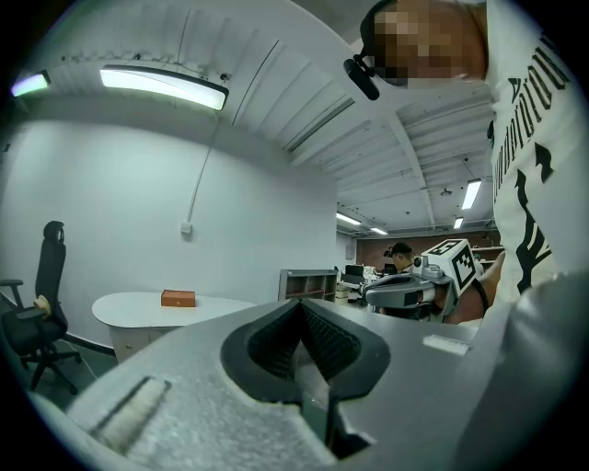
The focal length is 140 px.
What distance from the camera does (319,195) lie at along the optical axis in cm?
202.3

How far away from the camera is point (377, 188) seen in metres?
2.409

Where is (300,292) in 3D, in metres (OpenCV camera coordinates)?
(0.050, 0.712, 1.585)

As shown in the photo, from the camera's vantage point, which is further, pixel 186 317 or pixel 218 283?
pixel 218 283

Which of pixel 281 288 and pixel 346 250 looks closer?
pixel 281 288

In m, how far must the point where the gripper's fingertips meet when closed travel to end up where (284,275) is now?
1.457

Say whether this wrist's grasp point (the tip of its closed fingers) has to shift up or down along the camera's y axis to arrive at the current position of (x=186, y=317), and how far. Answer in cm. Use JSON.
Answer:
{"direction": "down", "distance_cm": 47.1}

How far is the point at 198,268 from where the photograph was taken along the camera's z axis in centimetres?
107.2

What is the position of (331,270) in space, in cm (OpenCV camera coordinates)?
(52.6, 55.5, 199.1)

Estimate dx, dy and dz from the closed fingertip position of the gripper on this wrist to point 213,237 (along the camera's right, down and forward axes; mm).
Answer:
(-766, -15, 1062)

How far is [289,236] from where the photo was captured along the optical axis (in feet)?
5.464

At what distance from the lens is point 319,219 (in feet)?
6.558

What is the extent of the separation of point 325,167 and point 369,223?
3206 millimetres

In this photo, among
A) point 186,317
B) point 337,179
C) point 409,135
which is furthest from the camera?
point 337,179

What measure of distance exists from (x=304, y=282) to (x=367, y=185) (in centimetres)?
208.5

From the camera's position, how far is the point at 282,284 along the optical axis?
1506 mm

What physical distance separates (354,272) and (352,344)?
4.288 m

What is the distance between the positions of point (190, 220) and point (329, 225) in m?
1.788

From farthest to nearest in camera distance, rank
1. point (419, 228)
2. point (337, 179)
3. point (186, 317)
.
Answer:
point (419, 228), point (337, 179), point (186, 317)

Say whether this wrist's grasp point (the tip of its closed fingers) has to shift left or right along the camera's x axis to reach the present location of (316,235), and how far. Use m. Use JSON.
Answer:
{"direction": "right", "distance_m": 0.271}

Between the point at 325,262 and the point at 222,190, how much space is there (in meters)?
1.649

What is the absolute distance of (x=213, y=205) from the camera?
1.179 m

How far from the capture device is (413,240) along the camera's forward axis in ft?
15.352

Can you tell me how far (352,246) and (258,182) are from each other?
537.4 centimetres

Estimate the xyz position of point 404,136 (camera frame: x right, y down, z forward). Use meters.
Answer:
(1.047, -0.943, 0.978)

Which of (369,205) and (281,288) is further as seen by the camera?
(369,205)

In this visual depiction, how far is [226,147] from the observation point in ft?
4.091
